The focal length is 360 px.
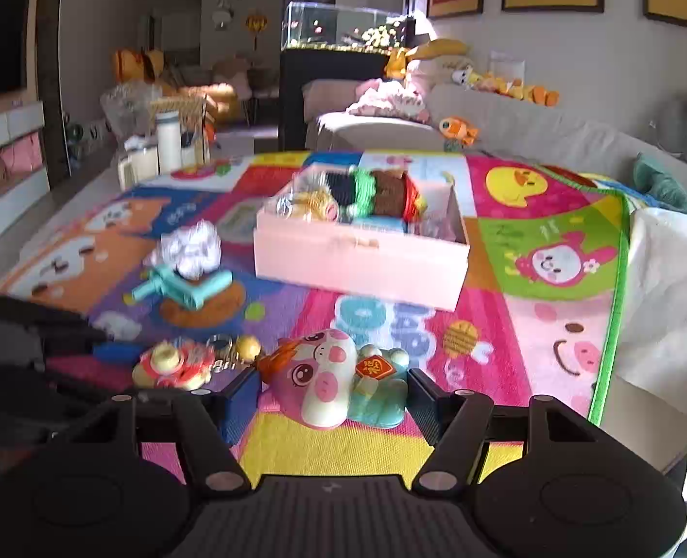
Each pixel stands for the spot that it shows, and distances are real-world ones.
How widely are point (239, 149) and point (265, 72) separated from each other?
358.1 centimetres

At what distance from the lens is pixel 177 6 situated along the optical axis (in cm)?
390.6

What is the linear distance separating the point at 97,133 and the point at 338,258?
4157 millimetres

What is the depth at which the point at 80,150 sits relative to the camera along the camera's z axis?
8.857 ft

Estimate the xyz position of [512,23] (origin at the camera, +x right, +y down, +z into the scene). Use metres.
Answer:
(0.895, -1.341, 1.386)

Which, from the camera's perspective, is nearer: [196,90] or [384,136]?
[384,136]

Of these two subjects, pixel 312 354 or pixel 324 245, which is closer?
pixel 312 354

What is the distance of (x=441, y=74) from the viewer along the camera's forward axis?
5.959ft

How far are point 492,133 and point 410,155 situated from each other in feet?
3.335

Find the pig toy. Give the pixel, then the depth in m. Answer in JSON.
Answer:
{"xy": [331, 381], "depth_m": 0.118}

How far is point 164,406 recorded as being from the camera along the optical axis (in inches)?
3.23

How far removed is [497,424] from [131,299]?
0.335 metres

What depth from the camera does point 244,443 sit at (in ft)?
0.659

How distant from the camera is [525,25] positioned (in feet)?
4.283

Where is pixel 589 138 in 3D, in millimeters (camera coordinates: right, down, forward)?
(821, -473, 934)

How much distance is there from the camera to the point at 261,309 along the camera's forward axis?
0.316m

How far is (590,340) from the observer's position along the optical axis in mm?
298

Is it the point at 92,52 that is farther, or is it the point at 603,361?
the point at 92,52
